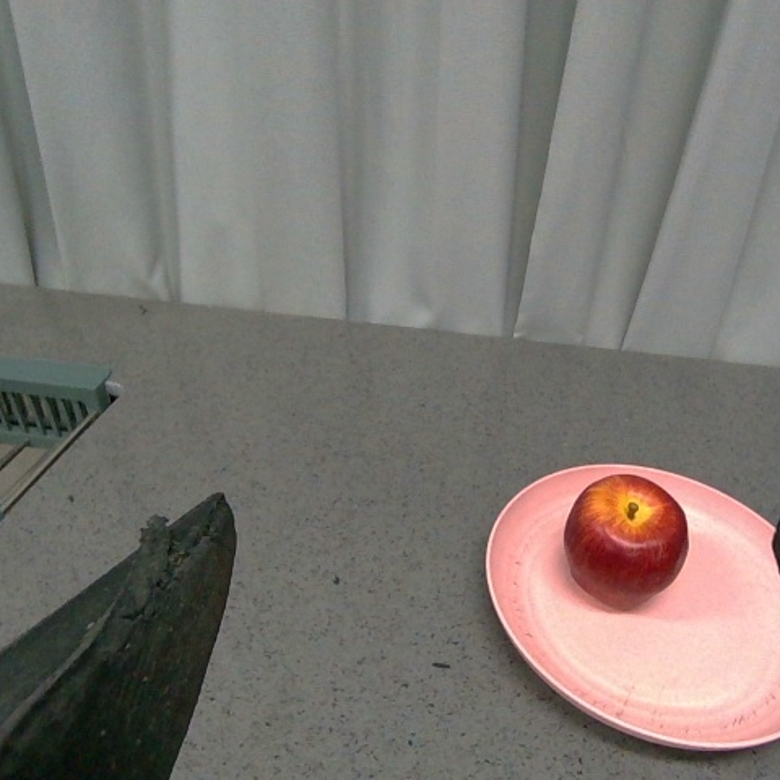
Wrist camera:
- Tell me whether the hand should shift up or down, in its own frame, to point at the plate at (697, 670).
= down
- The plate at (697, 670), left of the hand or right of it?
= right
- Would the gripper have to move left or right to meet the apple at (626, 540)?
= right
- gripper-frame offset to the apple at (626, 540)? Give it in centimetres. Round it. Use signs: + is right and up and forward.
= 11, -21, 22
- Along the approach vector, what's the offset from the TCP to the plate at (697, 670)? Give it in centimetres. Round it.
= 18
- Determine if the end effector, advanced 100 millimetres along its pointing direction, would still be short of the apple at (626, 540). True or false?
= true
